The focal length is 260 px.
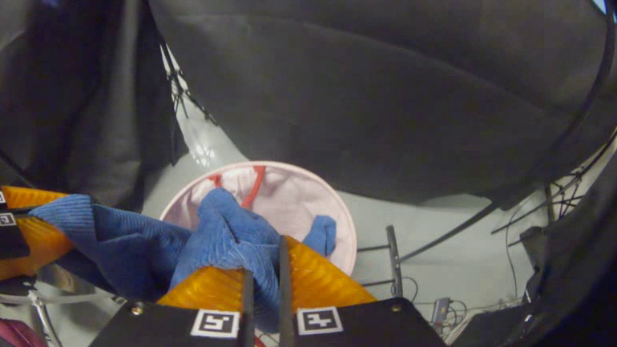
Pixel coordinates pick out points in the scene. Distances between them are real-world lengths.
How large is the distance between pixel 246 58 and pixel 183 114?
1.331 ft

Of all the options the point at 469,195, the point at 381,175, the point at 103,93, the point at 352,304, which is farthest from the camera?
the point at 469,195

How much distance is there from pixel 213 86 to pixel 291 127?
276 mm

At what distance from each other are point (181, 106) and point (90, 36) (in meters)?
0.46

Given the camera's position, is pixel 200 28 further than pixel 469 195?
No

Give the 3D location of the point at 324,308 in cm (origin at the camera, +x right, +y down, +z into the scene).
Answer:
(0.8, 5.4, 7.7)

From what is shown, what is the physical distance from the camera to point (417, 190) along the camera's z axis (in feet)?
2.68

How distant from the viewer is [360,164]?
0.77 meters

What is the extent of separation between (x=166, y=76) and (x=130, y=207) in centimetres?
50.4

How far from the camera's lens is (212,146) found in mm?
821

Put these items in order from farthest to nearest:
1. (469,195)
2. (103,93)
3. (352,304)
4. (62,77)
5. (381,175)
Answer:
(469,195) → (381,175) → (103,93) → (62,77) → (352,304)

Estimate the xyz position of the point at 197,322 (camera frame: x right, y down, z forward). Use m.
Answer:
(-0.032, 0.057, 0.064)

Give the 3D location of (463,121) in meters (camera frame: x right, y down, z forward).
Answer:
(0.392, -0.126, 0.540)

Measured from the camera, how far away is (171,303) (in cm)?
7.9

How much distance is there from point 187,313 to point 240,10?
0.67m

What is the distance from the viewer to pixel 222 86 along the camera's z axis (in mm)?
668

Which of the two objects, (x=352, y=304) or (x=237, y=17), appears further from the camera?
(x=237, y=17)

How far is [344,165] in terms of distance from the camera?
782 mm

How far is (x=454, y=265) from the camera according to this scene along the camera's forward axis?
783 mm

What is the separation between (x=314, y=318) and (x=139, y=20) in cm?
83.5

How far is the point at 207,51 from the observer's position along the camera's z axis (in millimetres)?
593

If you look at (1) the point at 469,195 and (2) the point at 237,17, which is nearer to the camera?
(2) the point at 237,17

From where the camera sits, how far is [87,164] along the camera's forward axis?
1.745 ft
